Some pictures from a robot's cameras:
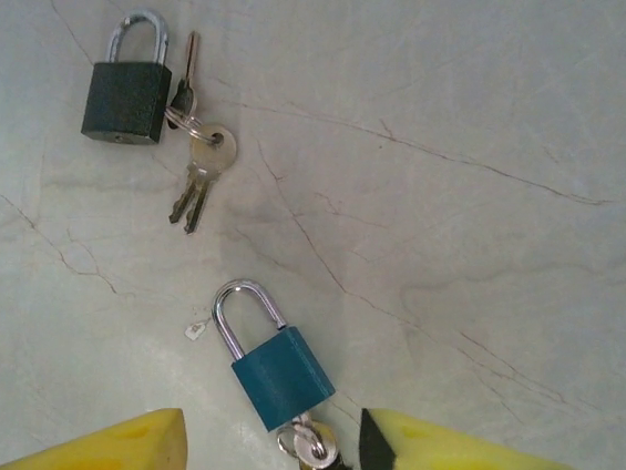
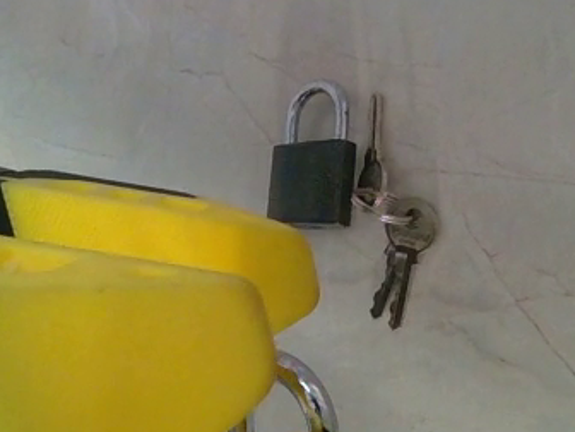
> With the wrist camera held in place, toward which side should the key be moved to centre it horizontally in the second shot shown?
left
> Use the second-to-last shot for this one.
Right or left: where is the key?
left
